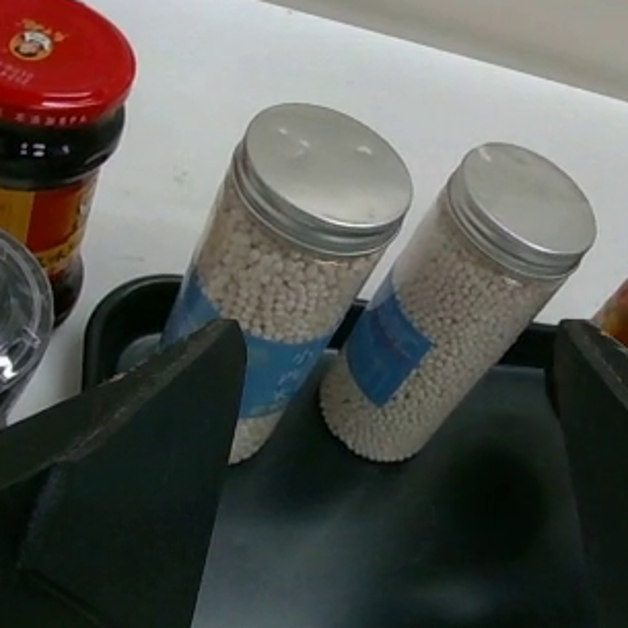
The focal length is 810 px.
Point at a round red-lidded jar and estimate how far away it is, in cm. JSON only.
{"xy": [21, 73], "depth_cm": 24.4}
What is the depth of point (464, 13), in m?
0.690
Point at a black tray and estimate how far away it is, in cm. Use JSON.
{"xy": [410, 596], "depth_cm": 33.1}
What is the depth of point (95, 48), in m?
0.268
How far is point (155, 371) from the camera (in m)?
0.115
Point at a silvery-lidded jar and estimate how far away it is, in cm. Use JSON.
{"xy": [316, 194], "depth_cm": 24.3}
